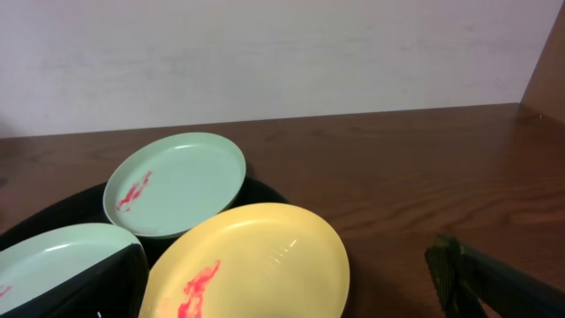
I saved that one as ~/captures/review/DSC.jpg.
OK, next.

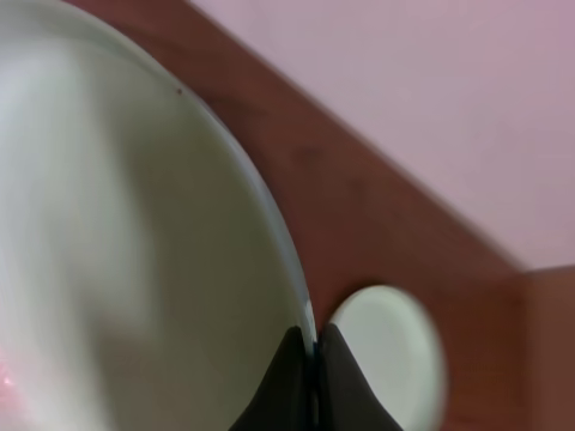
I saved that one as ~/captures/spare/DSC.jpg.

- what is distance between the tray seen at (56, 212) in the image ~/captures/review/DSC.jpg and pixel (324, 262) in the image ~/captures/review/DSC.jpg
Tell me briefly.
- Estimated: 337 mm.
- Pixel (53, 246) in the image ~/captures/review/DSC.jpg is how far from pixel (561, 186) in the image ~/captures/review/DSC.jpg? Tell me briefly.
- Just about 614 mm.
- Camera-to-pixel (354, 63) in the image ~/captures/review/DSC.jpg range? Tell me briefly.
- Around 555 mm.
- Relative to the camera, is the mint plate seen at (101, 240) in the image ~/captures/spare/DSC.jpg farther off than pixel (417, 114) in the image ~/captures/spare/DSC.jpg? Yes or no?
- No.
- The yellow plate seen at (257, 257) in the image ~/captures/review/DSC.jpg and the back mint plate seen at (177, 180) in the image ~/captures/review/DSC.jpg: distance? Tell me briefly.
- roughly 175 mm
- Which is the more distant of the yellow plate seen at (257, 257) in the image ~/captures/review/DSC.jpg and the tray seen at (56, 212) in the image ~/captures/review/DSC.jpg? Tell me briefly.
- Looks like the tray.
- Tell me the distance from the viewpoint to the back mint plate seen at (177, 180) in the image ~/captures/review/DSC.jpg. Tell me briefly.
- Depth: 394 mm.
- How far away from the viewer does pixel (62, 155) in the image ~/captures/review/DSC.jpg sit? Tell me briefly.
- Around 521 mm.
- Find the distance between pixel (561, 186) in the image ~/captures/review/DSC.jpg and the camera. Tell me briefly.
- Depth: 367 mm.
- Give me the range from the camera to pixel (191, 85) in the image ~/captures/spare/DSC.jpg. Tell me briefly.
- Roughly 406 mm.
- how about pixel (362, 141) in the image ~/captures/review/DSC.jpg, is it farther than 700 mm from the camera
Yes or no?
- No.
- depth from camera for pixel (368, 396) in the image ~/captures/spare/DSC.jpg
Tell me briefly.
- Roughly 61 mm from the viewpoint.
